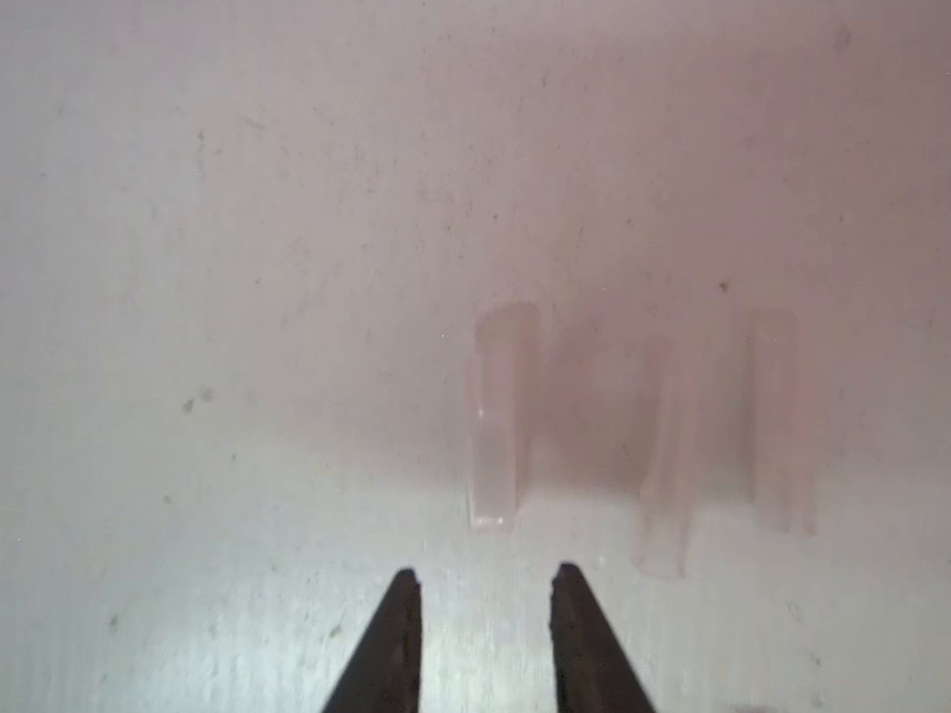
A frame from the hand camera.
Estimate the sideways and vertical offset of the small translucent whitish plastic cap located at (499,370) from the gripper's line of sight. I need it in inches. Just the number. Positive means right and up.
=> 0.0, 0.5
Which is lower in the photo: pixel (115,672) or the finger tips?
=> pixel (115,672)
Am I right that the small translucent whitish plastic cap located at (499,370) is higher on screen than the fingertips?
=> yes
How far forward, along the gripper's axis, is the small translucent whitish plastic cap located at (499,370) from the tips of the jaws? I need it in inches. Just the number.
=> 1.9
